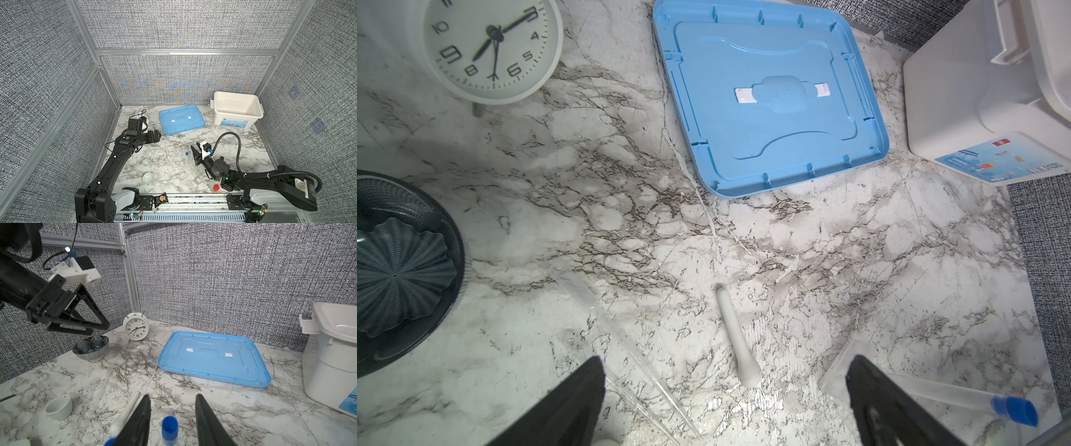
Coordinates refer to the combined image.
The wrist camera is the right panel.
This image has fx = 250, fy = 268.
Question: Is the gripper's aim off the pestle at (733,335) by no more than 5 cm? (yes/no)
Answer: No.

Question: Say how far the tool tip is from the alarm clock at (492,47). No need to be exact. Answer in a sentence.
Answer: The alarm clock at (492,47) is located 27 cm from the end effector's fingertips.

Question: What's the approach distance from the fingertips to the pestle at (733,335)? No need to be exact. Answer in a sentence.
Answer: The forward offset of the pestle at (733,335) from the gripper's fingertips along the tool axis is 13 cm.

